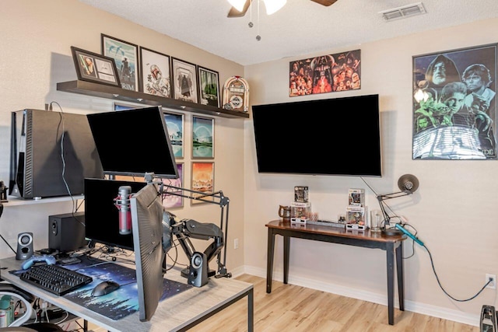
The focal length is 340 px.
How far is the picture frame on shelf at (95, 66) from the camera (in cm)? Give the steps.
Edges: (70, 46), (120, 87)
True size parallel to the image plane ~ 45.7 cm
Size in the image = sqrt((120 - 70)**2 + (87 - 46)**2) = 65 px
Depth = focal length * true size / size in the image = 340 * 45.7 / 65 = 239.0 cm
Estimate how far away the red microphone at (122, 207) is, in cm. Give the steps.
Edges: (122, 185), (123, 235)
True size parallel to the image plane ~ 20.7 cm
Size in the image = sqrt((123 - 122)**2 + (235 - 185)**2) = 50 px
Depth = focal length * true size / size in the image = 340 * 20.7 / 50 = 140.8 cm
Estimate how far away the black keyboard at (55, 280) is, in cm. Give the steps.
Edges: (19, 275), (92, 281)
True size parallel to the image plane ~ 36.6 cm
Size in the image = sqrt((92 - 19)**2 + (281 - 275)**2) = 73 px
Depth = focal length * true size / size in the image = 340 * 36.6 / 73 = 170.5 cm
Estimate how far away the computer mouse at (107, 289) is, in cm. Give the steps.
Edges: (91, 296), (119, 284)
True size parallel to the image plane ~ 14.4 cm
Size in the image = sqrt((119 - 91)**2 + (296 - 284)**2) = 30 px
Depth = focal length * true size / size in the image = 340 * 14.4 / 30 = 163.2 cm
